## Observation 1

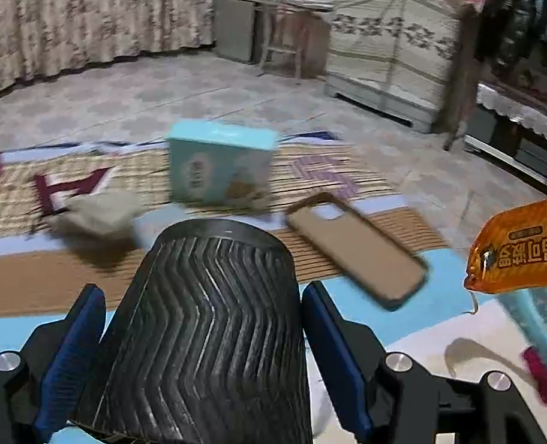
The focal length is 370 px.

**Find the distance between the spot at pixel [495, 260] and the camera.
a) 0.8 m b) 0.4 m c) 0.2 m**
c

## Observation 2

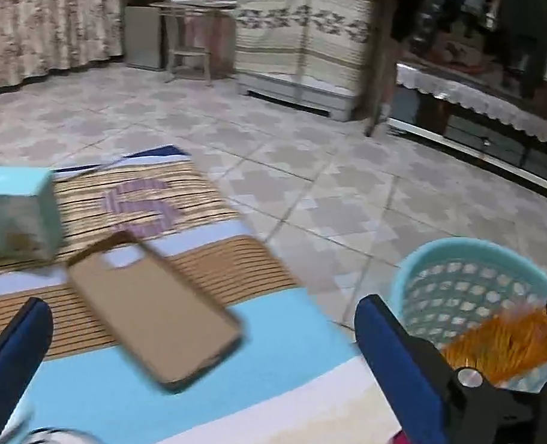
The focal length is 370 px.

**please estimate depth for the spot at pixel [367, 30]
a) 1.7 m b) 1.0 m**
a

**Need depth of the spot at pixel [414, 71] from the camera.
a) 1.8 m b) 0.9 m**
a

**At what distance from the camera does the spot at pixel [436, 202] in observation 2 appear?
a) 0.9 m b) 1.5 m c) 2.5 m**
b

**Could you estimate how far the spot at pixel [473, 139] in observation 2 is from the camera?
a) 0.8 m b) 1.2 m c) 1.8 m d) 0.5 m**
c

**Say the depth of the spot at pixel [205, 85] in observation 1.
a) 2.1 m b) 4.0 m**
a

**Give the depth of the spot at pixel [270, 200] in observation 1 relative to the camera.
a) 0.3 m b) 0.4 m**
b

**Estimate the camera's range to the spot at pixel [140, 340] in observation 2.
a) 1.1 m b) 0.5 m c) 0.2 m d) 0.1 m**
c

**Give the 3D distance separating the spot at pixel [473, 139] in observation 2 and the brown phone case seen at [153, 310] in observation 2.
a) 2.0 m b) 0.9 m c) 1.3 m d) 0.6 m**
a

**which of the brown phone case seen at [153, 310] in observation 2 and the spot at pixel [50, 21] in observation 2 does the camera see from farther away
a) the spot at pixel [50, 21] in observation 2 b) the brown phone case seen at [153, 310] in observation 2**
a

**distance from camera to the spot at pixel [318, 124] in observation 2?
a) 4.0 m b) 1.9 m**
b

